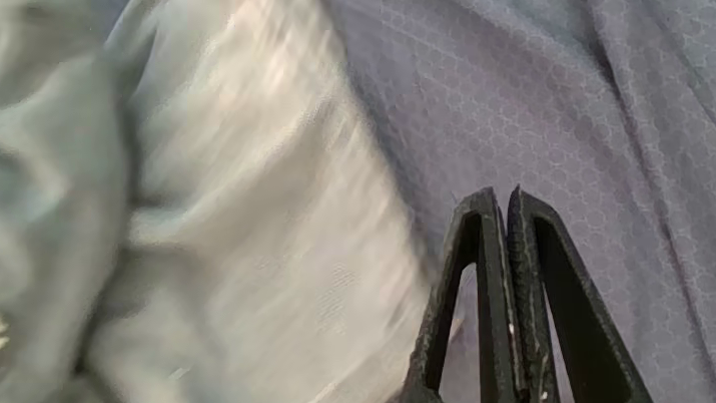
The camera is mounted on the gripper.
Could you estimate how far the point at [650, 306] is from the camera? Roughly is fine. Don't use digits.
Two hundred forty-five millimetres.

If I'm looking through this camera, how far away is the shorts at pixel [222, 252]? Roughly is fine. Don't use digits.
Three hundred thirty-seven millimetres.

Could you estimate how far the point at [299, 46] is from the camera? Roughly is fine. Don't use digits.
Three hundred thirty-three millimetres.

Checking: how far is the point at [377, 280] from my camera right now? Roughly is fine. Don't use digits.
Three hundred two millimetres.

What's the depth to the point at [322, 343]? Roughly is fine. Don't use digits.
Three hundred sixteen millimetres.

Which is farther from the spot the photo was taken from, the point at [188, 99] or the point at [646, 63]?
The point at [188, 99].

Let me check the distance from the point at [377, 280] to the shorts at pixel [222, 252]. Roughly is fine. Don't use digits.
Eighty-five millimetres.

